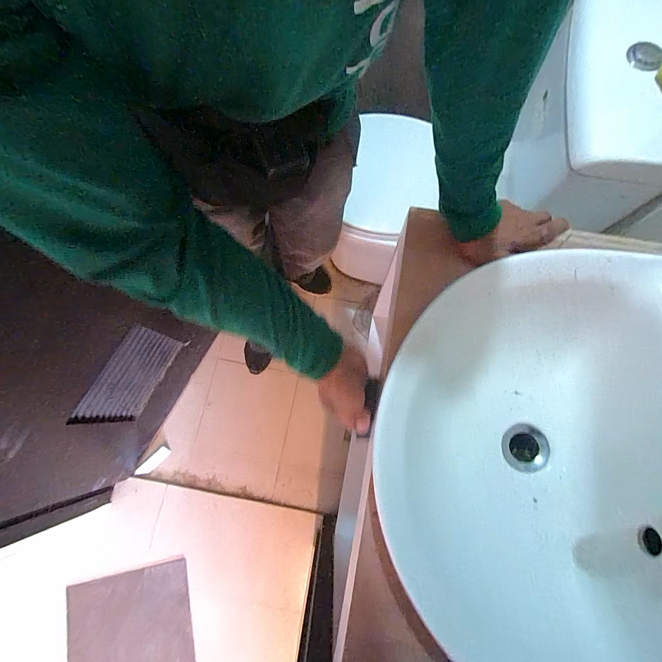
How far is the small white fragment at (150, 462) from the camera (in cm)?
110.6
